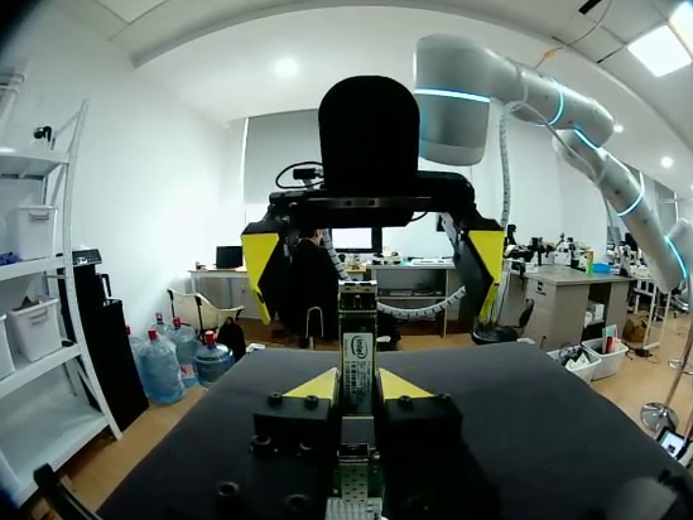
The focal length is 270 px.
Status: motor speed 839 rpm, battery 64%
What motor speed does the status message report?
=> The motor speed is reported as 839 rpm.
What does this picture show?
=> It shows a black and yellow gripper holding a slim labelled metallic part over a dark table in a workshop or lab-like room.
Depth estimate for the point at (356, 352), please. Use a full sentence.
=> Judging by eye, the point at (356, 352) is 0.10 m from the camera.
How far is the point at (356, 352) to pixel (260, 191)? Use a full sentence.
=> In the real scene, the point at (356, 352) and pixel (260, 191) are separated by 3.14 m, point to point.
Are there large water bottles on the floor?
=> Yes, on the left.
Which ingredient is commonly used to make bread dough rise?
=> Yeast.
Report the depth value at pixel (216, 218). Use a full sentence.
=> The estimated depth of pixel (216, 218) from the camera is 2.86 m.
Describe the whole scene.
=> A black and yellow gripper holds a narrow metallic part with a label above a dark table in a bright room. White shelves and large blue water bottles stand on the left, while a silver robot arm with glowing blue rings reaches in from the upper right. Cluttered desks and a chair are in the background.
Please compute the straight-line distance between pixel (216, 218) and pixel (230, 167). Use a full sentence.
=> As the crow flies, pixel (216, 218) to pixel (230, 167) is 0.68 m.
